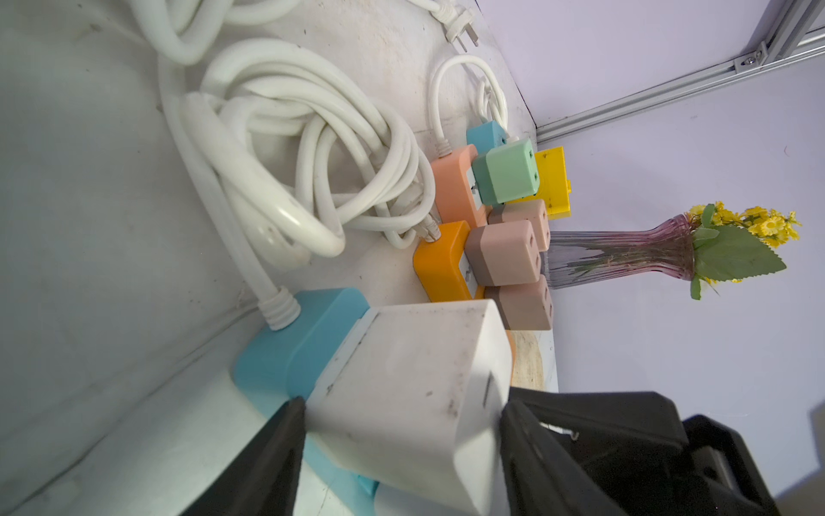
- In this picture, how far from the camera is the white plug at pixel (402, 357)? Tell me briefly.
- Looks like 9.1 cm.
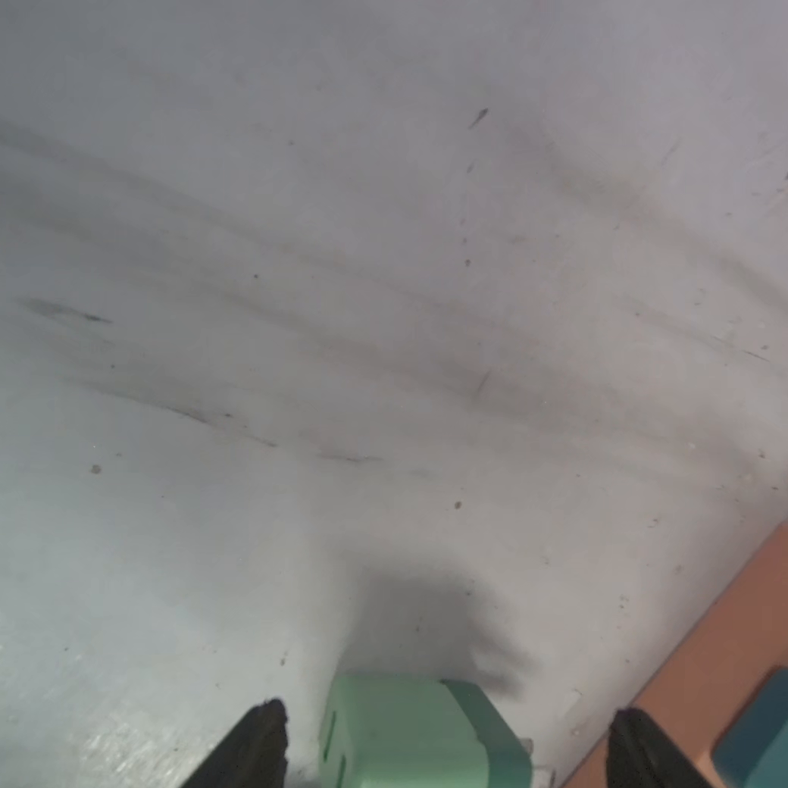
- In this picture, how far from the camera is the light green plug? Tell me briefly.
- Looks like 11.6 cm.
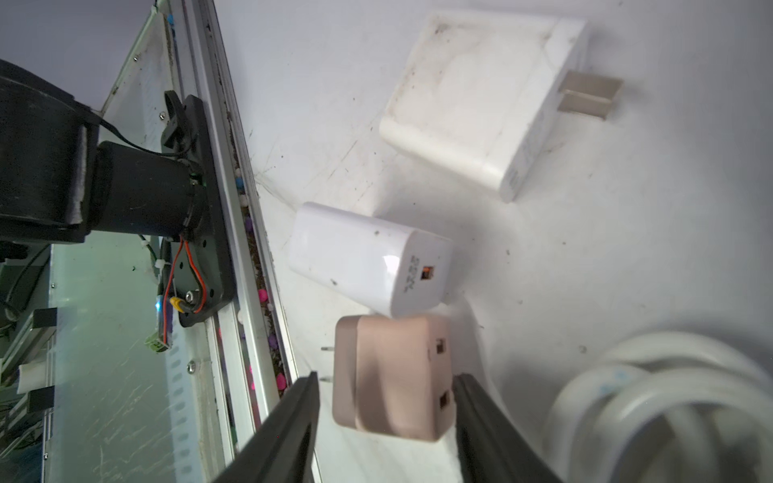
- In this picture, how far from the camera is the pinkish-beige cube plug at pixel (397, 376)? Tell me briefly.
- Looks like 10.1 cm.
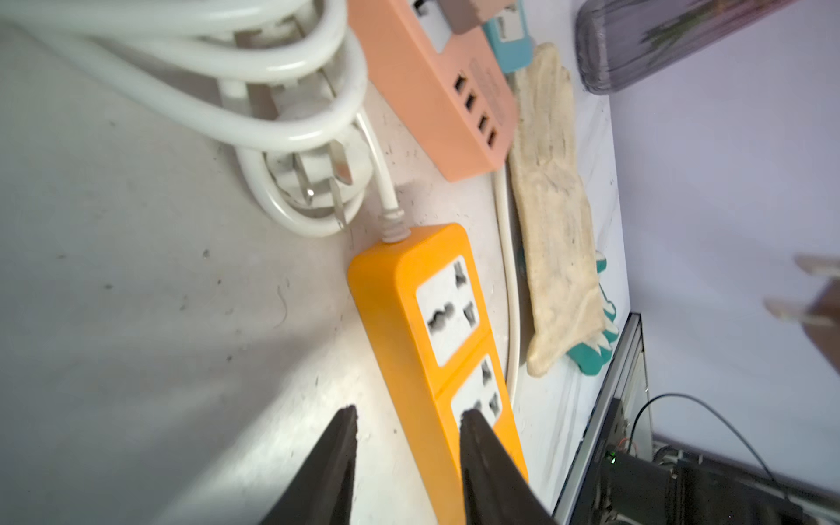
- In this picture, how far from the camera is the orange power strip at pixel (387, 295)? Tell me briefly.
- Looks like 11.1 cm.
